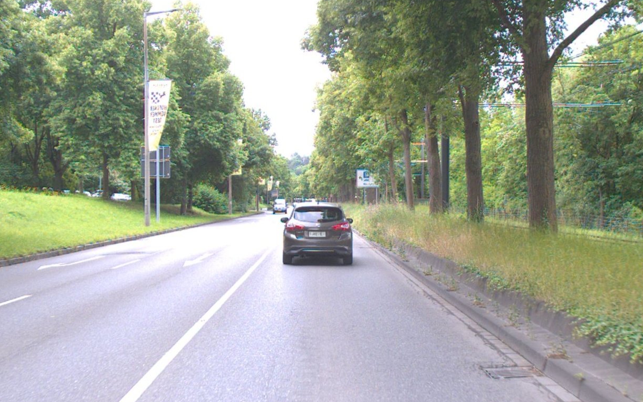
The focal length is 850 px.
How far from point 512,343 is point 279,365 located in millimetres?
2785

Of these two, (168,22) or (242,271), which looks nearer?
(242,271)

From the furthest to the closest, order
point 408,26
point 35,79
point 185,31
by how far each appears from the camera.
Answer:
1. point 185,31
2. point 35,79
3. point 408,26

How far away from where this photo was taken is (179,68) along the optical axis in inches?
2736

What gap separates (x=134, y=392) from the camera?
6878 mm

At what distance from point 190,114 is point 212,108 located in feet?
6.57

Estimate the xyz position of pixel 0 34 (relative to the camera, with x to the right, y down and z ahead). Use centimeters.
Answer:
(-990, -491, 2650)

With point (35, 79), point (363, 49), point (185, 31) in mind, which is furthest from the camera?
point (185, 31)

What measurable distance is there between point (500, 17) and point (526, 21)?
993 mm

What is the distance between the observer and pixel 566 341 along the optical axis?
27.6ft

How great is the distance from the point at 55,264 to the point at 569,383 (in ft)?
60.4

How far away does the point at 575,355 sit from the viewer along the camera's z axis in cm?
780

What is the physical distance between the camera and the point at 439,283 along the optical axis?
50.4 ft

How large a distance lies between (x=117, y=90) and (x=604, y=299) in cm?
5257

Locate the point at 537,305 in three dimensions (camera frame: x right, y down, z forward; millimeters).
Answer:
(2548, 1171, 10016)

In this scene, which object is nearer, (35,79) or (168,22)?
(35,79)

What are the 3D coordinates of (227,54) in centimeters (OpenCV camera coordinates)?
(-783, -1160, 7069)

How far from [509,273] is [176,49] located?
6131cm

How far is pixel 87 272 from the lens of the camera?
1946 centimetres

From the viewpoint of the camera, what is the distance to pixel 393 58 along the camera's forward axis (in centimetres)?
2770

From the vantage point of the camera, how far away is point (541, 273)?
1081 centimetres

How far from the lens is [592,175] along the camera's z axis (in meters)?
56.0

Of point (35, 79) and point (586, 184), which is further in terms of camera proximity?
point (586, 184)
